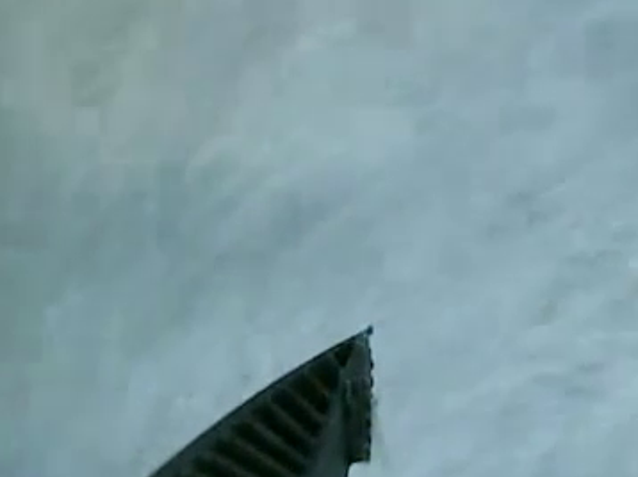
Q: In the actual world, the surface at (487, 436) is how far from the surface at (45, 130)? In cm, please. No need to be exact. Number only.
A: 14
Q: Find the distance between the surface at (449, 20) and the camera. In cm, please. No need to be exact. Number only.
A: 18
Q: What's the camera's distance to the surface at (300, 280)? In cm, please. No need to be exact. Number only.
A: 21
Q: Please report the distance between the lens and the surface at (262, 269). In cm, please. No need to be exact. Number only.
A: 21
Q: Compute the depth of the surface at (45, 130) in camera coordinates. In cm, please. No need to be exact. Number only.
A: 21
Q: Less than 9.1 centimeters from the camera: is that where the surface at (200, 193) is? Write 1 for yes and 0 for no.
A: 0
